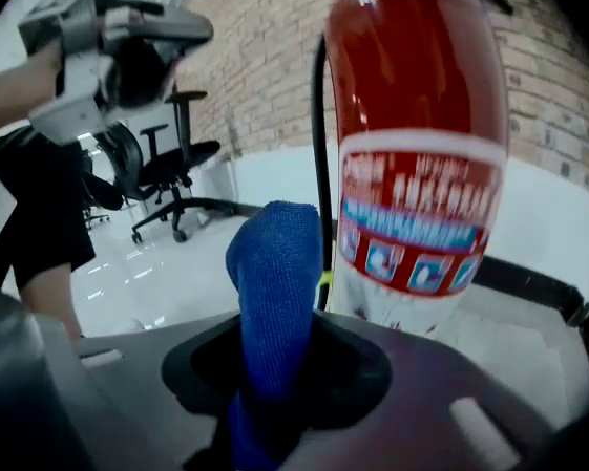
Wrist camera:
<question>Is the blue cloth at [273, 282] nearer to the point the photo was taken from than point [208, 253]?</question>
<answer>yes</answer>
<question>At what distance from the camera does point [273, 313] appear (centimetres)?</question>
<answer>6.7 centimetres</answer>
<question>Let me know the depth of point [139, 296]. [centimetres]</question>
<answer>32.1 centimetres</answer>
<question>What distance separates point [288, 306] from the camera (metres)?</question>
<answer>0.068 metres</answer>
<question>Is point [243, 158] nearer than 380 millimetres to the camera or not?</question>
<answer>no</answer>
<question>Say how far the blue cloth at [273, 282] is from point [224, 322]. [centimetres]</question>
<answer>3.8 centimetres</answer>
